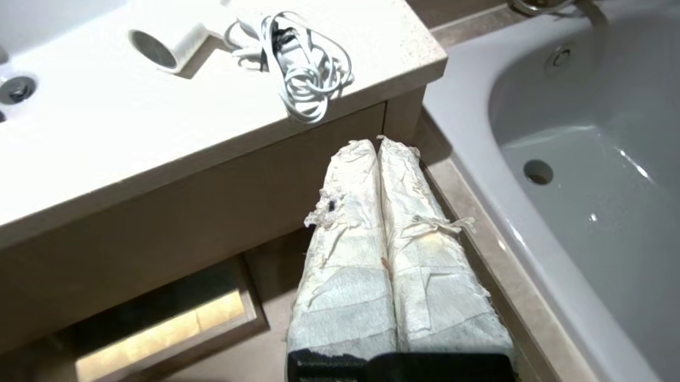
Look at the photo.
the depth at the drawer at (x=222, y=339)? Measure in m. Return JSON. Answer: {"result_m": 0.815}
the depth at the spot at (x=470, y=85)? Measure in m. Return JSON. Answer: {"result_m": 0.744}
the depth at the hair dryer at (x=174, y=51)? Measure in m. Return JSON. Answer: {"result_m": 0.441}
